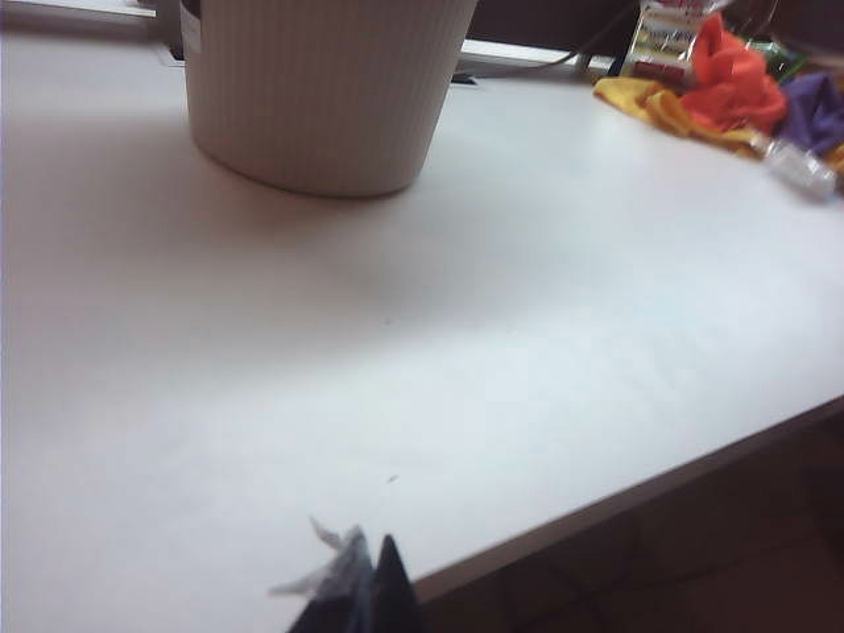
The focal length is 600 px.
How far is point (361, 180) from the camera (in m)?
0.45
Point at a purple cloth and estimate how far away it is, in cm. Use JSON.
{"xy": [818, 112], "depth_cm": 87.1}
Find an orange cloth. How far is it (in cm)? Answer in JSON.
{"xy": [731, 82], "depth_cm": 84.7}
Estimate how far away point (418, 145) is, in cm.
46.5
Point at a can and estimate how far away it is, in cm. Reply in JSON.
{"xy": [318, 92], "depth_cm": 39.1}
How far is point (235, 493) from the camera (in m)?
0.24
